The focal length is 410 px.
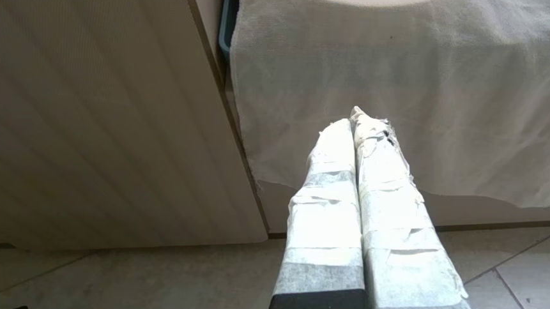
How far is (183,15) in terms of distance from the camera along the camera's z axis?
0.969 ft

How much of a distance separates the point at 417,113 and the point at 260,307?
1.463 ft

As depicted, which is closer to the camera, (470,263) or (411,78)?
(411,78)

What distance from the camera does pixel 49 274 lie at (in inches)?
29.87

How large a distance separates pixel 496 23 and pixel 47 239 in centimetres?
69.5

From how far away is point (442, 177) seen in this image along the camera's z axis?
48.3 centimetres

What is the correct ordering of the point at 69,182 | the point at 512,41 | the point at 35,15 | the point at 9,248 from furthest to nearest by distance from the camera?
the point at 9,248 → the point at 69,182 → the point at 512,41 → the point at 35,15

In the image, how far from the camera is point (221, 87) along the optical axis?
0.371 metres

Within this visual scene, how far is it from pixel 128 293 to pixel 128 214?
0.677ft

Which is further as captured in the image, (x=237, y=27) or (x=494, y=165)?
(x=494, y=165)

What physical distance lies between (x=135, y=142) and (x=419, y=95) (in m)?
0.289

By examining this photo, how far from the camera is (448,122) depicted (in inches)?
15.62

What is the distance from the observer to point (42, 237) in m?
0.673

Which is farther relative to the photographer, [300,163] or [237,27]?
[300,163]

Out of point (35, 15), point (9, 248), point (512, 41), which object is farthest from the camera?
point (9, 248)

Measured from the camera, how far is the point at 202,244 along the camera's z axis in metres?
0.751

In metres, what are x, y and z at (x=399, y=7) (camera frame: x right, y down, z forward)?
(0.098, -0.116, 0.314)

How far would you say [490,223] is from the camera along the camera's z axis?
65.4 cm

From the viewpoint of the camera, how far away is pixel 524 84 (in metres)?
0.350

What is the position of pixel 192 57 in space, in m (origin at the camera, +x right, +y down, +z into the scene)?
(-0.064, -0.077, 0.331)

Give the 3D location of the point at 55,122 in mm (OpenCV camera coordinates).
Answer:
(-207, -30, 410)

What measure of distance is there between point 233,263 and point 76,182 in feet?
1.016

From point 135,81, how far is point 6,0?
100mm
